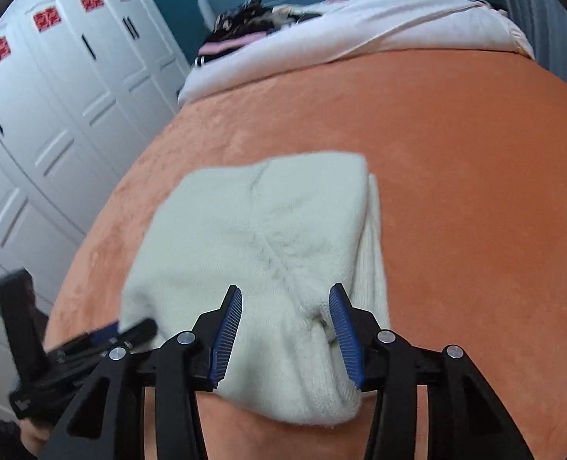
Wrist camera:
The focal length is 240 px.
**Question:** Camera distance of point (340, 416)? Give it in centimeters. Use a full sentence.
**Answer:** The z-distance from the camera to point (340, 416) is 9.7 cm.

**Question:** Point (440, 277) is how far from the camera? Give it in centimeters. Use a full sentence.
**Answer:** The camera is separated from point (440, 277) by 16.3 cm.

**Question:** What is the depth value of point (91, 221)? Give it in centimeters. Use a full sentence.
**Answer:** The distance between the camera and point (91, 221) comes out to 95.5 cm.

**Question:** Is point (405, 105) further away from the camera than point (217, 223)? Return a boolean.
**Answer:** True

**Question:** Depth estimate for point (281, 76), please. Give it in centimeters. Use a full sentence.
**Answer:** Point (281, 76) sits 67.1 cm from the camera.

**Question:** Could you estimate how far point (390, 191) is from the camera? Give it in centimeters. Use a full sentence.
**Answer:** From where the picture was taken, point (390, 191) is about 23.6 cm away.

**Question:** Between point (340, 416) and point (390, 191), what's the distance? Give it in centimeters. Use a full sentence.
**Answer:** The direct distance between point (340, 416) and point (390, 191) works out to 21.4 cm.

**Question:** How far is point (440, 277) to point (217, 223)? Give it in centimeters. Use a full sentence.
**Answer:** From point (440, 277) to point (217, 223) it is 19.6 cm.

